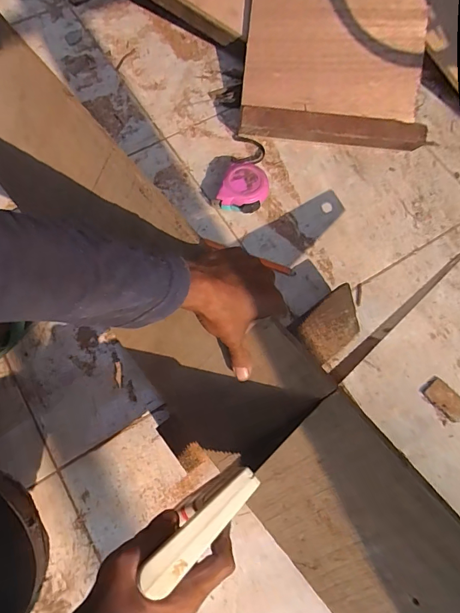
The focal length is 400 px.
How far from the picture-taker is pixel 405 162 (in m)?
0.761

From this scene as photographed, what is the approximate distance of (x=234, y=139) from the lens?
28.50 inches

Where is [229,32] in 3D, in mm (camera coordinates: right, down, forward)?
(-4, -501, 730)

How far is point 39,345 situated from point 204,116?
0.505 meters

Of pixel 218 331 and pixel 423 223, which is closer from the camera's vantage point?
pixel 218 331

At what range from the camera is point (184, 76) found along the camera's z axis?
75.7 centimetres

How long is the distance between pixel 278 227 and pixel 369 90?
305 millimetres

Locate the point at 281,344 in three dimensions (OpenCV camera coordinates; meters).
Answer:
(0.050, 0.039, 0.415)

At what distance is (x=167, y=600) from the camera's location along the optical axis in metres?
0.311

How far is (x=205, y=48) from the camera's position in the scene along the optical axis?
2.575ft

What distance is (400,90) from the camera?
29.31 inches

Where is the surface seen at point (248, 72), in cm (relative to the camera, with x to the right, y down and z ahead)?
(3.0, -42.2, 72.5)

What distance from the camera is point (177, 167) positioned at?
0.688m

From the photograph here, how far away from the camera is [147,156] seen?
2.253ft

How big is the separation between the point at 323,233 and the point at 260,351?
331mm

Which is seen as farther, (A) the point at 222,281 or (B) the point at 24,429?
(B) the point at 24,429

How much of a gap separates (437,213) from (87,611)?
2.445 ft

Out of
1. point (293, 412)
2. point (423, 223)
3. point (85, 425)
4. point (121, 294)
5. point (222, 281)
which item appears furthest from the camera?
point (423, 223)

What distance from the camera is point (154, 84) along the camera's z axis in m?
0.742

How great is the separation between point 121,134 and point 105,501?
0.605m

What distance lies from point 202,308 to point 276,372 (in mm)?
115

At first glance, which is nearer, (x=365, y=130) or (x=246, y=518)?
(x=246, y=518)

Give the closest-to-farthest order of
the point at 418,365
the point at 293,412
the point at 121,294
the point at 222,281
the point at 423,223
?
the point at 121,294, the point at 222,281, the point at 293,412, the point at 418,365, the point at 423,223
